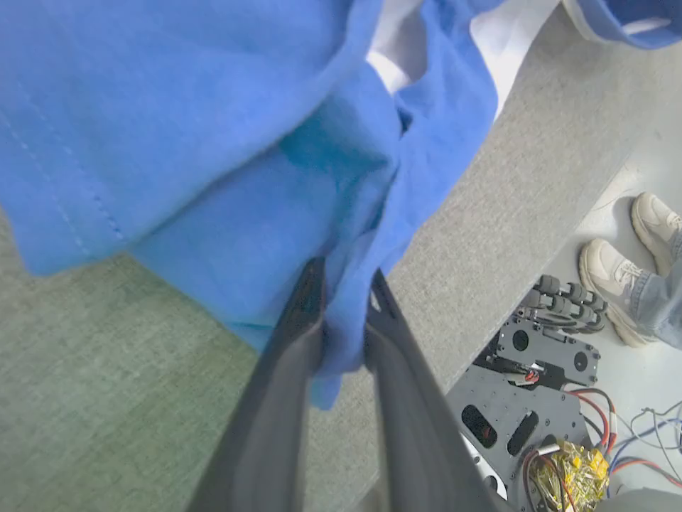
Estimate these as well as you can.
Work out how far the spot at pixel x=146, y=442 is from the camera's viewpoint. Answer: It's 10.0 cm away.
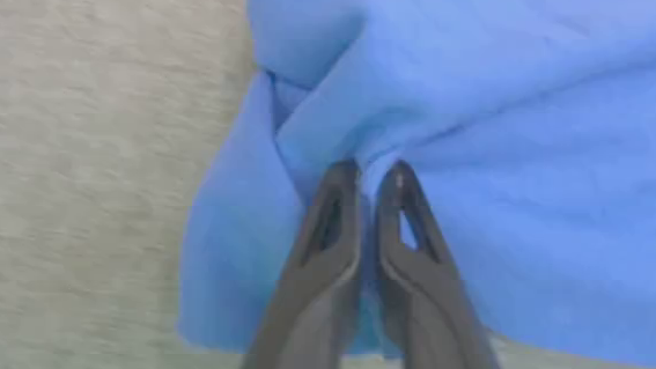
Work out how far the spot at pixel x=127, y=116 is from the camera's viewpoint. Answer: It's 16.3 cm away.
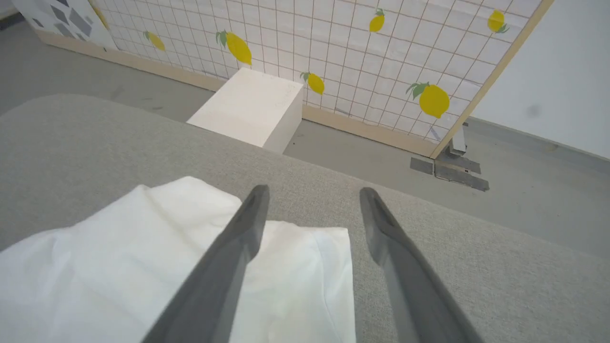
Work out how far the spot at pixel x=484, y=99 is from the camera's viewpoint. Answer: It's 74.3 cm away.
